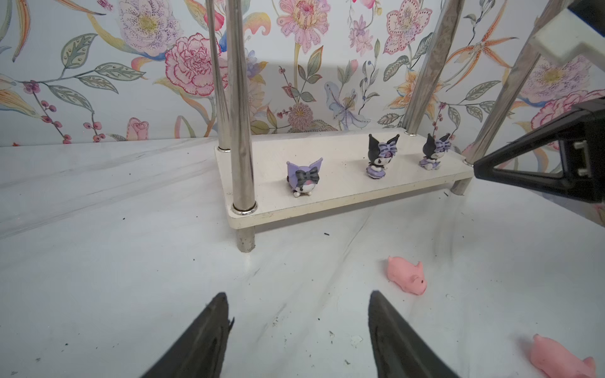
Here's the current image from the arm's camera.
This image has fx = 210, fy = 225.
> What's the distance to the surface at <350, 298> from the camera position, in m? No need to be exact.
0.25 m
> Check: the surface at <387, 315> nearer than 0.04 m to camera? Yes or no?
No
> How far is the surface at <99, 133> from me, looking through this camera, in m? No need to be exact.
0.51 m
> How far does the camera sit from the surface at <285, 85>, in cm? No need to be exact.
64 cm
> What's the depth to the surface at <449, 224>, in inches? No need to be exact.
15 in
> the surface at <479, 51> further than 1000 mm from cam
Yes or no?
No
